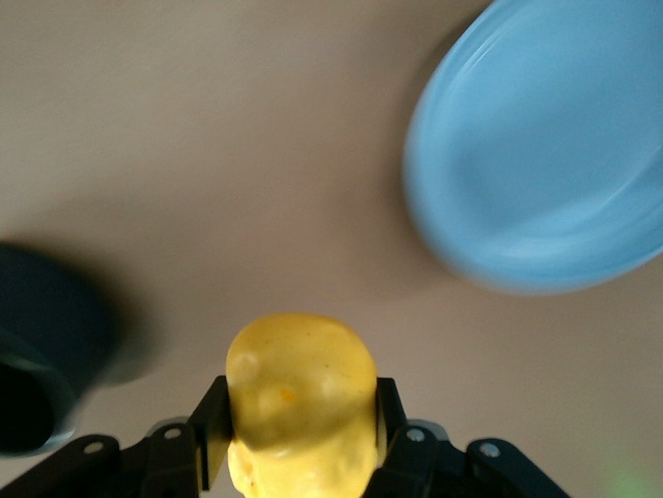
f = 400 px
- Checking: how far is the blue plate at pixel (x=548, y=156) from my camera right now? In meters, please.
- 0.247 m
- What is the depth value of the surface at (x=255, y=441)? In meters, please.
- 0.132 m
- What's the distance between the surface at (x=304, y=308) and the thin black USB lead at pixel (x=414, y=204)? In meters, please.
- Thin black USB lead not visible
